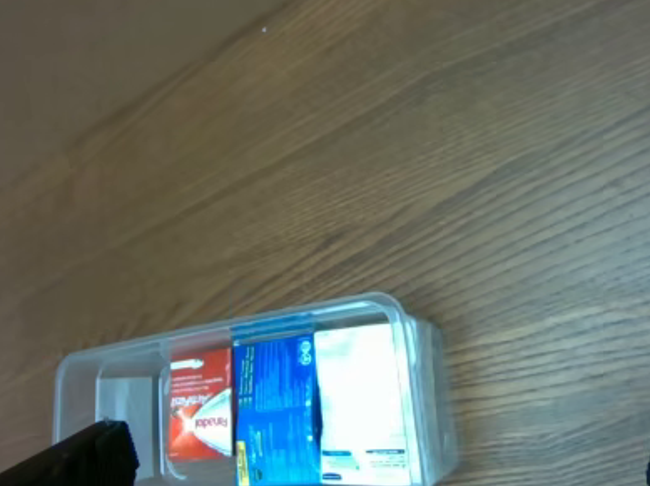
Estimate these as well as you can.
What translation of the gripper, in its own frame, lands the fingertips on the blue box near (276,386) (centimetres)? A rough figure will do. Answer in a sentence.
Shift 9 centimeters left, 20 centimeters down and 27 centimeters forward.
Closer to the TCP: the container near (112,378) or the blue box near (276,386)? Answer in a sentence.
The blue box sits closer.
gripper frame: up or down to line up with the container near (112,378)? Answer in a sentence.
Move down.
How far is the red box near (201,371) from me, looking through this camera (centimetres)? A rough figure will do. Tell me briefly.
Roughly 46 centimeters.
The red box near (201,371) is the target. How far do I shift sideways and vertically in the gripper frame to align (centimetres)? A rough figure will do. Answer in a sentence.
The alignment correction needed for the red box near (201,371) in the gripper's own frame is 16 centimeters left and 21 centimeters down.
